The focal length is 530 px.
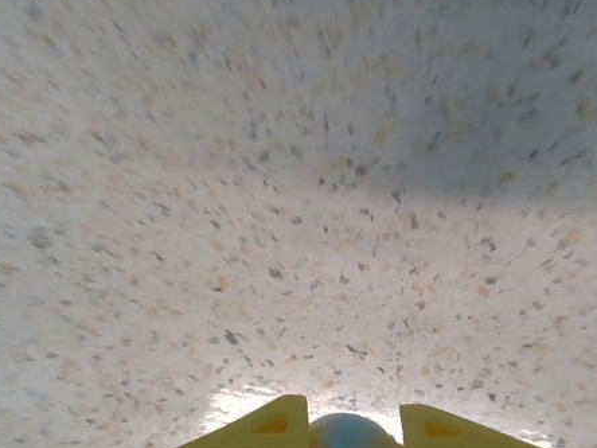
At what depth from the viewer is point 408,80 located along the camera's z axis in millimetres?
144

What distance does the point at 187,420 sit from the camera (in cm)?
17.8

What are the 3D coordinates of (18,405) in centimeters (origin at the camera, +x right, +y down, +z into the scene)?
(-10.0, 6.5, 19.6)

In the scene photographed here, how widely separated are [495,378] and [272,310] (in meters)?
0.070

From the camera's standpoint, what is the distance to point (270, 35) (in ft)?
0.500

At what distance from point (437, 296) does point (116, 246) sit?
103 mm

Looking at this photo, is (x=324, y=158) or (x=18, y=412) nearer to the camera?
(x=324, y=158)

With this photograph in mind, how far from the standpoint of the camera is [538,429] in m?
0.147

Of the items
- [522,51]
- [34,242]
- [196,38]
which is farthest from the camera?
[34,242]

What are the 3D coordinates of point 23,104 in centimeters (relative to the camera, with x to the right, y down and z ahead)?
(-8.7, -3.8, 17.7)

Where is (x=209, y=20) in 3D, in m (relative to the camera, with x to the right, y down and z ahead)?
(-0.026, -0.059, 0.157)

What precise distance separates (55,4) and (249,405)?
0.139m

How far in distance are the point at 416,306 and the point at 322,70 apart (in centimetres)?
7.3

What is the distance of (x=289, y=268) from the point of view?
0.161m

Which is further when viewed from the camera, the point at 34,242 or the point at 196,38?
the point at 34,242

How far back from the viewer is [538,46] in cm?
13.3

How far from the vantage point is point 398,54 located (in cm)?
14.3

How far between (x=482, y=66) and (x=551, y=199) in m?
0.041

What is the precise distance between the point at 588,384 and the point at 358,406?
68mm

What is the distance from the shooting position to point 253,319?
167mm

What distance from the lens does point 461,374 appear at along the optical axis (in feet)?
0.496

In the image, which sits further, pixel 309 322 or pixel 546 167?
pixel 309 322

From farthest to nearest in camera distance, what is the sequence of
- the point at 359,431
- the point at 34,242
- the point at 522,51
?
the point at 34,242, the point at 522,51, the point at 359,431
